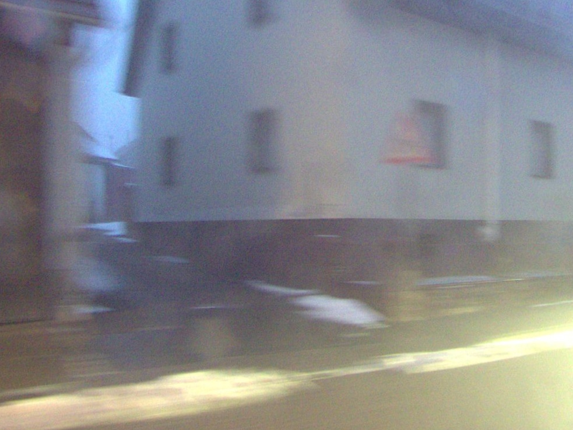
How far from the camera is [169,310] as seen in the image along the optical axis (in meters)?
8.00

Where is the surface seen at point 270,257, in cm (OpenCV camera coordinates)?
(-32, 80, 1130)

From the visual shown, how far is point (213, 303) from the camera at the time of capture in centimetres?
858

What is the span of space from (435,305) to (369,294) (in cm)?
111

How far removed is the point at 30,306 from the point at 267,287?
13.4ft

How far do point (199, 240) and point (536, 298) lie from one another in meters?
7.47

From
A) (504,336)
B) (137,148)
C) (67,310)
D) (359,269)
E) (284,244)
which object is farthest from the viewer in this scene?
(137,148)

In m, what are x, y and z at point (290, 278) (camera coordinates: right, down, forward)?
(0.08, 1.13, 10.66)

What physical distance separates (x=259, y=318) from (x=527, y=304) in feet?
15.7

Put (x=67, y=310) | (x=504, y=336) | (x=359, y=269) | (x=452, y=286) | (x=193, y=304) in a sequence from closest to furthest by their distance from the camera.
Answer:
(x=504, y=336), (x=67, y=310), (x=193, y=304), (x=452, y=286), (x=359, y=269)

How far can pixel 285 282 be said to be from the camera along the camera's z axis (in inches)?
407

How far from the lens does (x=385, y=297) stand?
8.43 meters

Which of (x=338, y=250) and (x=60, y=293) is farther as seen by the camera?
(x=338, y=250)

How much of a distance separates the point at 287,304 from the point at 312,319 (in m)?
1.01

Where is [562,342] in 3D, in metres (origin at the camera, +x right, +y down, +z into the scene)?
(3.51, 1.55, 7.34)

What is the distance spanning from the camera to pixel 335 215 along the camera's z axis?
9819 mm

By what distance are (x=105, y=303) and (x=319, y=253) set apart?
3534mm

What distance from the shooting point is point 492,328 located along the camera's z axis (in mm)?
7518

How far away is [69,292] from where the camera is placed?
25.3 feet

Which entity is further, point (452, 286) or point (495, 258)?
point (495, 258)

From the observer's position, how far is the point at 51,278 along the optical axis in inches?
299

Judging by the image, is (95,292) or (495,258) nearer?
(95,292)

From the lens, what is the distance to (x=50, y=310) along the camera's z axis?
24.8 ft
